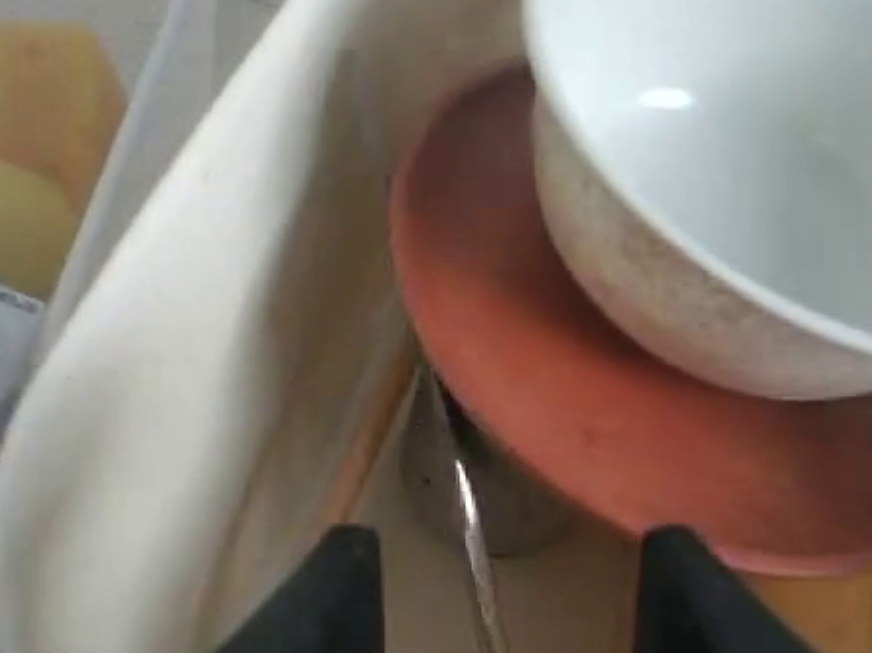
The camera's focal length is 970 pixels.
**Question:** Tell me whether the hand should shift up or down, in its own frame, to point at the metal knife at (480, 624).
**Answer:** Down

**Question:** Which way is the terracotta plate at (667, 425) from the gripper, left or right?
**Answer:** Right

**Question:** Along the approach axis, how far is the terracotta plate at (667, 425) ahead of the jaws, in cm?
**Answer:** Approx. 6.4 cm

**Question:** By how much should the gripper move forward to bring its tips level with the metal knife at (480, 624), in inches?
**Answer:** Approx. 4.9 in

